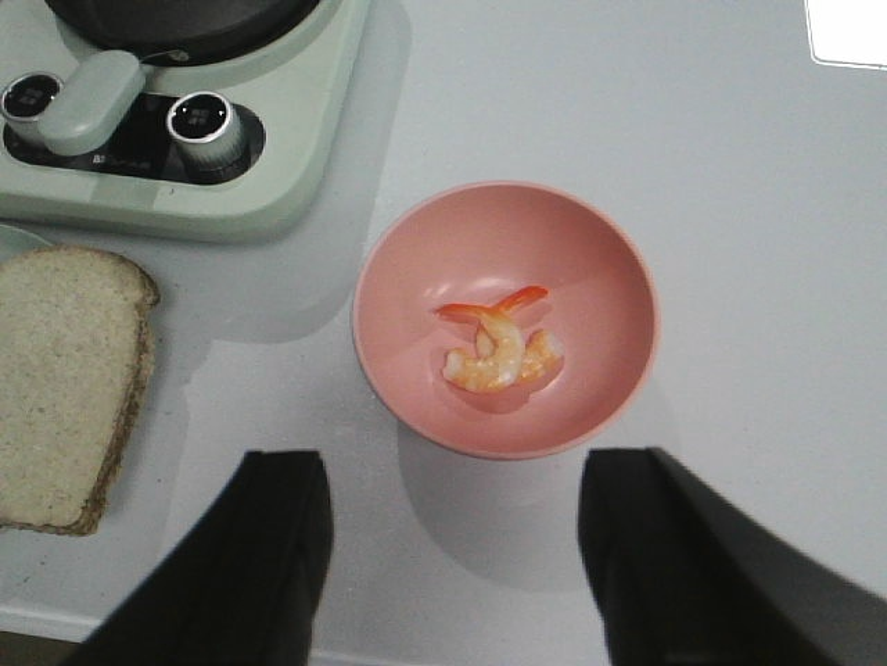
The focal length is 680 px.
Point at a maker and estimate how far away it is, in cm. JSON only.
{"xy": [161, 117], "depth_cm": 35.2}
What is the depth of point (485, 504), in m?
0.324
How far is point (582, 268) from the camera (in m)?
0.339
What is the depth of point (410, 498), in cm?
32.7
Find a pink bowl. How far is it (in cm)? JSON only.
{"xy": [481, 242], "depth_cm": 34.9}
